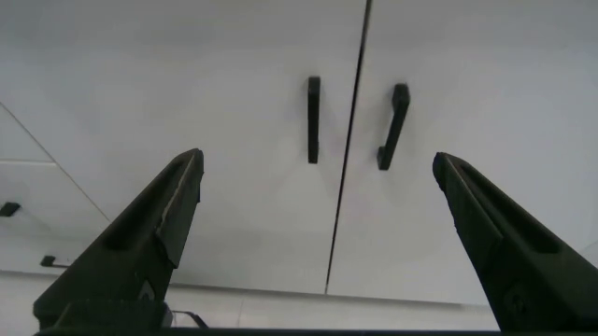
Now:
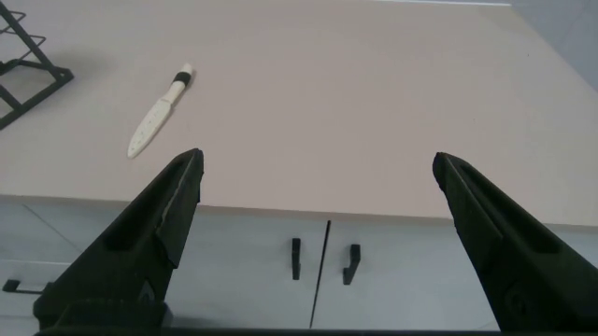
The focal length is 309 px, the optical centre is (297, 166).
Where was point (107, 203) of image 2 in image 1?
out of view
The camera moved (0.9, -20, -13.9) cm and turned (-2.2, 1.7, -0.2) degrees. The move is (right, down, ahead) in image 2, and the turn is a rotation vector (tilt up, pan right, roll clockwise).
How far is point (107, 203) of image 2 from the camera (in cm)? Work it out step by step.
In image 1: out of view, so can't triangulate
Depth by eye ≈ 34.7 cm
